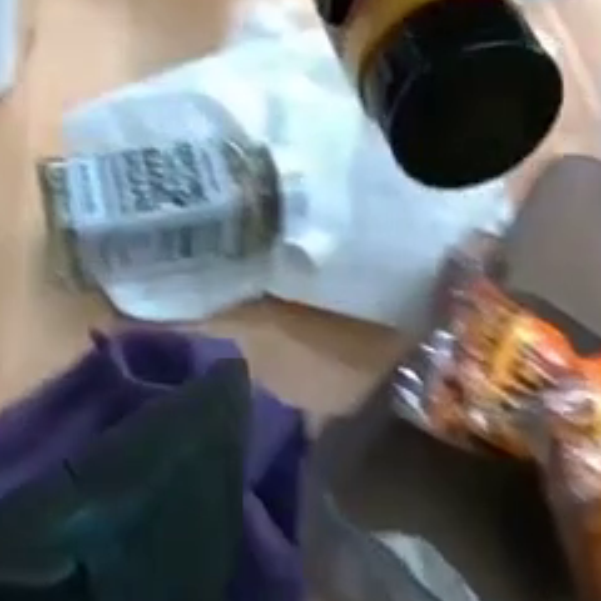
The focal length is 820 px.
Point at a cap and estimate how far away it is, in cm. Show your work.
Location: (459, 81)
Edge pixels: (408, 15), (514, 167)
Size in pixels = √((514 − 408)² + (167 − 15)²) = 185 px
Physical size ≈ 4.8 cm
Depth = focal length × physical size / size in pixels = 820 × 4.8 / 185 = 21.3 cm
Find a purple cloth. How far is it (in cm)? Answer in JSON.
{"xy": [81, 391], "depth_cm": 25.7}
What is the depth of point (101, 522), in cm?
6.4
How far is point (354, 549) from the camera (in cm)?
23.7
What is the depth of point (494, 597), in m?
0.304
